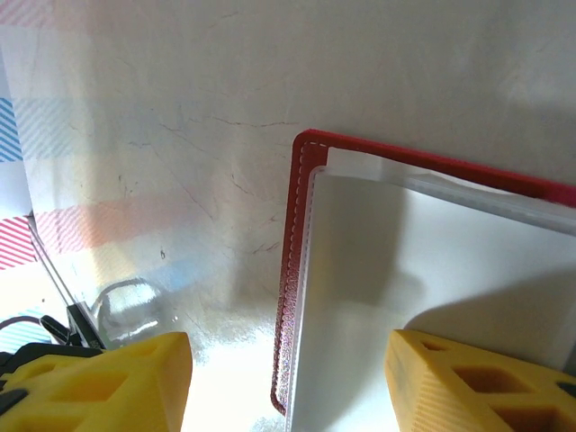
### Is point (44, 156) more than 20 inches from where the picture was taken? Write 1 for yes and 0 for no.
0

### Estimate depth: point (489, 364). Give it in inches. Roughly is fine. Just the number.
3

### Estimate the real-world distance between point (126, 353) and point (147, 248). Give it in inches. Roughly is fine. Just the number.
6

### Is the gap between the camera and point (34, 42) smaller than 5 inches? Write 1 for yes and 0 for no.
0

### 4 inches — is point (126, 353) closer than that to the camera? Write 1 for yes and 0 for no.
1

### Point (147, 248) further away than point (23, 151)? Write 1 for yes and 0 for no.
0

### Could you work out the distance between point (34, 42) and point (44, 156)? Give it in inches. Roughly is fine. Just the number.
4

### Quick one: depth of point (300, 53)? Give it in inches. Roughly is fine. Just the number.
4

